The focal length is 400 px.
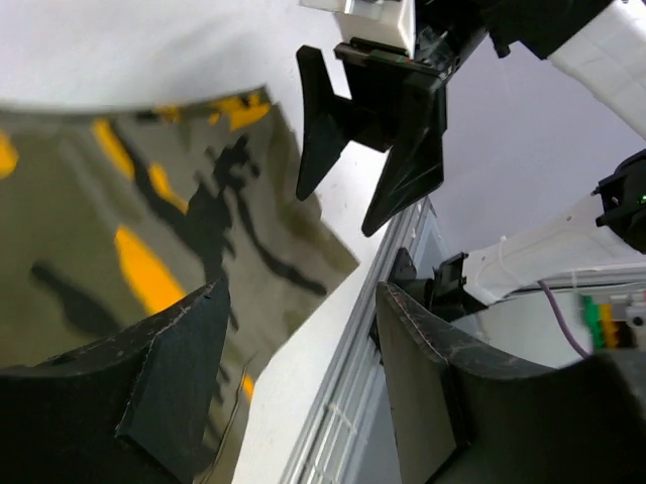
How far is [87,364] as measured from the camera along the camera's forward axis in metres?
0.07

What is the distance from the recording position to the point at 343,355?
1.725ft

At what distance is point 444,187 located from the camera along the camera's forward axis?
32.77 inches

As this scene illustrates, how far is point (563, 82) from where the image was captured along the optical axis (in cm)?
62.2

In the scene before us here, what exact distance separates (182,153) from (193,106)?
0.05 metres

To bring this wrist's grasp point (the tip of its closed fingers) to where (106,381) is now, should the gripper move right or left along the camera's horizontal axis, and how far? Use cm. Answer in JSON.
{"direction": "left", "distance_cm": 2.9}

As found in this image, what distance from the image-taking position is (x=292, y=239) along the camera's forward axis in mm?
425

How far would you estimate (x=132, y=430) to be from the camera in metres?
0.07

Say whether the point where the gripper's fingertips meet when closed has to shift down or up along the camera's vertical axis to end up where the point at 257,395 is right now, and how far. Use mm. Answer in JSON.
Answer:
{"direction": "down", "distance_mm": 131}

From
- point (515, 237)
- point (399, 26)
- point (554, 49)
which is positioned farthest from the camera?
point (515, 237)

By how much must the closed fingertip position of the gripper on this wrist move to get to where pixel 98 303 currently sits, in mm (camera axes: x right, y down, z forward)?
(-136, 21, 106)

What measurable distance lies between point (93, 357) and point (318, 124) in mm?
279

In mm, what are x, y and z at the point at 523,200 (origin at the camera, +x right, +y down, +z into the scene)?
(415, -91, 786)

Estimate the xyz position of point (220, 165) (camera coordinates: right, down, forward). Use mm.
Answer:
(-86, -72, 359)

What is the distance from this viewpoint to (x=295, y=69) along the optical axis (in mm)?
519

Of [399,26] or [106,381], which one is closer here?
[106,381]

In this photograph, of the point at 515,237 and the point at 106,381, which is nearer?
the point at 106,381

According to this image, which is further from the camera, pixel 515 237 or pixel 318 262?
pixel 515 237

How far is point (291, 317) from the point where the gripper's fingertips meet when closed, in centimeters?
26.1

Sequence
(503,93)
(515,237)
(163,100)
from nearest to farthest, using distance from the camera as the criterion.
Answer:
(163,100)
(515,237)
(503,93)

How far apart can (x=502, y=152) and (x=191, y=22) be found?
0.59 meters

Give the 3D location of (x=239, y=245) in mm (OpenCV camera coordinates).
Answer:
(-69, 0, 365)

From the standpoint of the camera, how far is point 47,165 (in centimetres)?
24.4

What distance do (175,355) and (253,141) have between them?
333 mm

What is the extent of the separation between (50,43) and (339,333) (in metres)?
0.42

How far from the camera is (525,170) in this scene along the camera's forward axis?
0.74 metres

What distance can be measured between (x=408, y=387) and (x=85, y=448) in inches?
2.64
